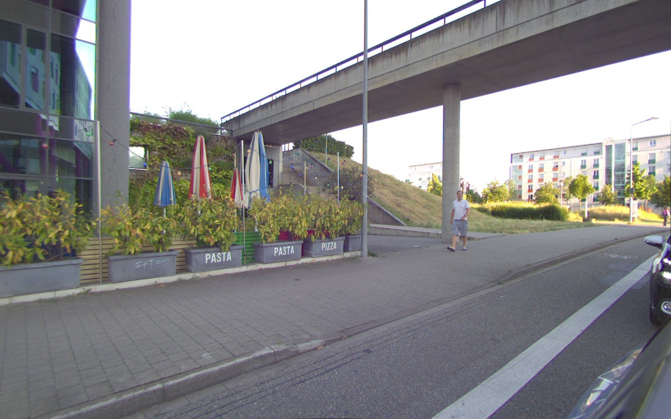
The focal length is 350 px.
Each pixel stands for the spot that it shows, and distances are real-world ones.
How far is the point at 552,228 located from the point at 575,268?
12510 mm

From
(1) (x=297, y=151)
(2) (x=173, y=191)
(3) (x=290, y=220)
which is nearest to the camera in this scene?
(3) (x=290, y=220)

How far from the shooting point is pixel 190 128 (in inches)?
892

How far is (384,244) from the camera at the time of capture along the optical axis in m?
11.7

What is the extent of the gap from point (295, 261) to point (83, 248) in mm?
3953

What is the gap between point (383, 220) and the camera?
68.8ft

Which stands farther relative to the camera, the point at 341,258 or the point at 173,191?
the point at 173,191

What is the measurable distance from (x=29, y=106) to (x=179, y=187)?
835 centimetres

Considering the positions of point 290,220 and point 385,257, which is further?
point 385,257

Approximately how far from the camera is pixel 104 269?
5.81 m

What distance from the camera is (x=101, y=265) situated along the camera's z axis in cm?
578

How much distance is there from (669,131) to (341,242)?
4060 inches

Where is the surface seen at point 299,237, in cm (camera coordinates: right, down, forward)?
(-75, 74, 826)

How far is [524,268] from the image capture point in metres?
7.46

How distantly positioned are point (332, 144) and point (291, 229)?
23.0 m

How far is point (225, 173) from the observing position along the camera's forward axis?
21010 millimetres

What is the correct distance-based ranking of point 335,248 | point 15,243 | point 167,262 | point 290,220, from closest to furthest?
1. point 15,243
2. point 167,262
3. point 290,220
4. point 335,248

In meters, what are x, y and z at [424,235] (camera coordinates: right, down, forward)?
(4.09, 1.25, 15.15)

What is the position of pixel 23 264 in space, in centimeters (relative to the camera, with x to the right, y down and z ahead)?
(-419, 77, 473)

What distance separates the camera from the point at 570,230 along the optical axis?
1801 centimetres

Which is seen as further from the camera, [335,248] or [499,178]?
[499,178]

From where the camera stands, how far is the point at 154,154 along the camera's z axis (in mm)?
18519

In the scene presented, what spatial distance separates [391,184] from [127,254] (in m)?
24.4
